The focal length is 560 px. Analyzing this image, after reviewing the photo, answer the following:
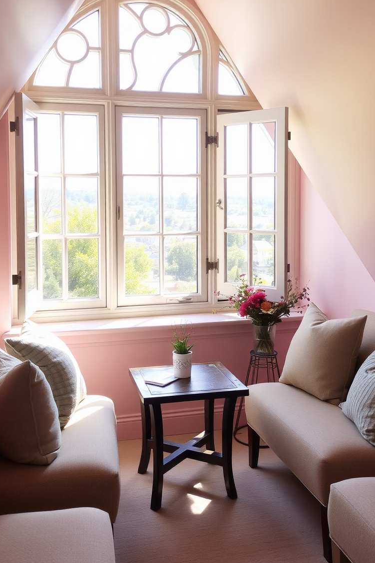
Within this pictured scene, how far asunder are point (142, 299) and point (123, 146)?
1.09 metres

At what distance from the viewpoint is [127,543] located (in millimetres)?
2641

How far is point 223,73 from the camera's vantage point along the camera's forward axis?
4.08 m

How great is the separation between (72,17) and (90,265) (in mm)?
1642

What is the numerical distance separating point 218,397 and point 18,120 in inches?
72.0

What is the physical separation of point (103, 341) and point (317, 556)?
5.81 ft

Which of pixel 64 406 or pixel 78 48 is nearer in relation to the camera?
pixel 64 406

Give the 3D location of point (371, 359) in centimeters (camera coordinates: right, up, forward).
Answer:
(89, -37, 275)

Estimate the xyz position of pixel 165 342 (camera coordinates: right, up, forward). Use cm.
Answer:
(-15, -40, 379)

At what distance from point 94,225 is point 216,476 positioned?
1819 millimetres

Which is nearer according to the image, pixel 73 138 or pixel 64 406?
pixel 64 406

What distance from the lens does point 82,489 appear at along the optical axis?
230 cm

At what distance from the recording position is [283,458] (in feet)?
9.30

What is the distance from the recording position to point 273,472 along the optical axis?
131 inches

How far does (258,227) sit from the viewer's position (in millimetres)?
3895

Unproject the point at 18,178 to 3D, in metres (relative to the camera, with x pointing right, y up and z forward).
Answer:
(-0.89, 0.54, 2.92)

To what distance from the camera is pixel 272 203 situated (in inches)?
151

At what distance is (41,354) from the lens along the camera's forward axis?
272cm

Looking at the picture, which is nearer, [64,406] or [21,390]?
[21,390]

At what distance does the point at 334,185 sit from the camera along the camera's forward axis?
3.35 m

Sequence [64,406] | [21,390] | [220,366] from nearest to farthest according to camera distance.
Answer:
[21,390]
[64,406]
[220,366]

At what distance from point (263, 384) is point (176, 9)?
2658mm

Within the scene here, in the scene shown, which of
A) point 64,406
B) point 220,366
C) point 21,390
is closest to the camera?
point 21,390
